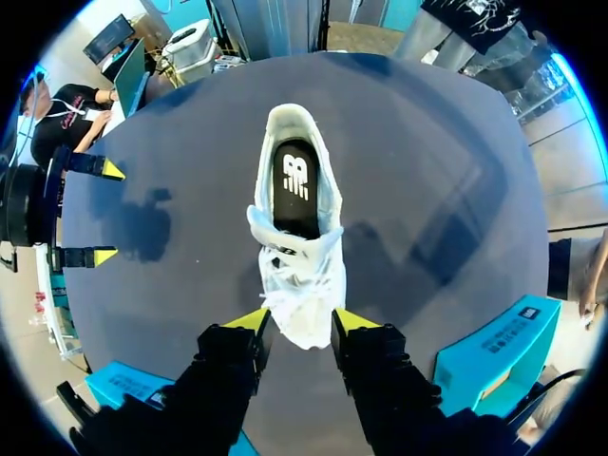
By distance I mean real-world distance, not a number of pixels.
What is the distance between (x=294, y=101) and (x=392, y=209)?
247 millimetres

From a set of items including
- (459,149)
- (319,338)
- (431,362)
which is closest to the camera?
(319,338)

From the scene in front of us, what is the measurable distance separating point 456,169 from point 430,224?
0.440 feet

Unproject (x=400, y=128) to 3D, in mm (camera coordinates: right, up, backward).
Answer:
(173, 183, -291)

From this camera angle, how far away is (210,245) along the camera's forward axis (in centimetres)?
28.5

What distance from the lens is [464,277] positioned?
26.9cm

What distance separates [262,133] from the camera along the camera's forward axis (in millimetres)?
296

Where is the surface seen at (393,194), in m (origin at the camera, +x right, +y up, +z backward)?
(0.140, 0.059, -0.283)

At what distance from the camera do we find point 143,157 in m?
0.302

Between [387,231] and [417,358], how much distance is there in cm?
23.9

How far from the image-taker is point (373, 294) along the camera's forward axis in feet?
0.897

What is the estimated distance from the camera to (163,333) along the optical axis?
276 mm

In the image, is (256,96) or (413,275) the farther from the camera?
(256,96)

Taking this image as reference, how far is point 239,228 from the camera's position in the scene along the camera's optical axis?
0.937 feet

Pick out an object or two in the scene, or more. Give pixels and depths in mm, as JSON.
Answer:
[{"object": "dark insole", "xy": [295, 185], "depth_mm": 242}]

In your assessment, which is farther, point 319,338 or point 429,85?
point 429,85

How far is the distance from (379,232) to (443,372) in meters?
0.291

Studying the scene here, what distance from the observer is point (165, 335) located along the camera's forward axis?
0.276m
